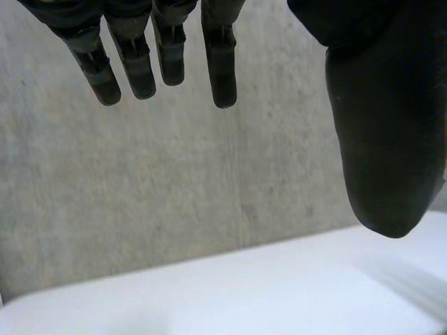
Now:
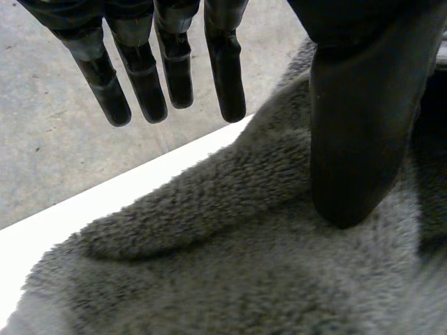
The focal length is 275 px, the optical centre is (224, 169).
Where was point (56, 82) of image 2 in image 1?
[184, 187]
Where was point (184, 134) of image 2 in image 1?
[259, 238]
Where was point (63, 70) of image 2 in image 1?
[190, 180]
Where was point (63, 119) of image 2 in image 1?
[180, 212]
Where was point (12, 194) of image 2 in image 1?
[134, 253]
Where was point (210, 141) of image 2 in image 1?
[276, 255]
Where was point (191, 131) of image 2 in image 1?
[265, 237]
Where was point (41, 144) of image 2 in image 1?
[161, 225]
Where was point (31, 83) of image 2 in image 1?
[169, 186]
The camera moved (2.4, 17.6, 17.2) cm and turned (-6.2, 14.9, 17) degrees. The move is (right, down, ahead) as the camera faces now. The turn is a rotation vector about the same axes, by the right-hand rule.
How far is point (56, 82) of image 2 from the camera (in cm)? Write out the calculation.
Match in image 1: (184, 187)
Lens distortion: small
Without the rotation = (184, 187) rotated by (6.2, -14.9, -17) degrees = (111, 180)
Parallax in y = 180 − 82 = 98 px
Pixels from centre = 180 − 169 = 11 px
Depth = (focal length × move down − pixels from centre × move ahead) / parallax = (275 × 17.6 − 11 × 17.2) / 98 = (4840 − 189.2) / 98 = 4650.8 / 98 = 47.5 cm
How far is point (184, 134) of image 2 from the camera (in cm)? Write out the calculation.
Match in image 1: (259, 238)
Lens distortion: small
Without the rotation = (259, 238) rotated by (6.2, -14.9, -17) degrees = (202, 205)
Parallax in y = 205 − 134 = 71 px
Pixels from centre = 205 − 169 = 36 px
Depth = (focal length × move down − pixels from centre × move ahead) / parallax = (275 × 17.6 − 36 × 17.2) / 71 = (4840 − 619.2) / 71 = 4220.8 / 71 = 59.4 cm
